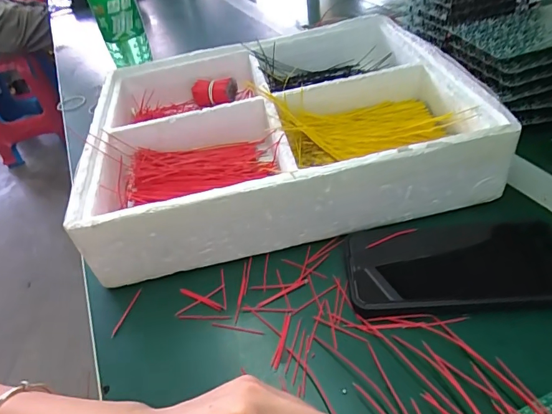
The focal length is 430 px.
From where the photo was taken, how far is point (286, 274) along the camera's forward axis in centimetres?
37.3

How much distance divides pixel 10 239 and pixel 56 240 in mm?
234

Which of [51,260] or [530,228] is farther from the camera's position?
[51,260]

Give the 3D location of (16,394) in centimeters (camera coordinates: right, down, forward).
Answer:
(-17.2, 12.4, 28.5)

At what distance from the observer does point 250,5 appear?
101.3 cm

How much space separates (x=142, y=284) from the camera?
391 mm

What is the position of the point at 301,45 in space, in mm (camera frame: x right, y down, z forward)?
(34, -214, 573)

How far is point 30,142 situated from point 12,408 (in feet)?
7.82

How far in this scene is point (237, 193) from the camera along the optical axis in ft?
1.12

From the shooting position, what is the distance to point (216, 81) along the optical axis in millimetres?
562

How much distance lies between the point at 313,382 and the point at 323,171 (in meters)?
0.16

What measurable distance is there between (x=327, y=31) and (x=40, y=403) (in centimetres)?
51.3

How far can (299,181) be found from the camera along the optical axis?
0.35m

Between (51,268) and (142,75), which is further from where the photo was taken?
(51,268)

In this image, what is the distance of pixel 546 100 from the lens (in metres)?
0.48

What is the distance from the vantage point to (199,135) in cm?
46.9

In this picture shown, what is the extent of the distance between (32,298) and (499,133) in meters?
1.73

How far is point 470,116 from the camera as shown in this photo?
0.39 m

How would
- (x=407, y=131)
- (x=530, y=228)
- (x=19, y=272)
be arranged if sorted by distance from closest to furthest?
(x=530, y=228), (x=407, y=131), (x=19, y=272)

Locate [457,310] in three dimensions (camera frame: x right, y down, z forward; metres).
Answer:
(0.133, 0.076, 0.321)

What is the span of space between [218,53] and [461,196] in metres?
0.37

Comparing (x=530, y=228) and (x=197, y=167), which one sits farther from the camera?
(x=197, y=167)

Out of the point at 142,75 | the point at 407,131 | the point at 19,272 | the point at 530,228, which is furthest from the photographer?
the point at 19,272
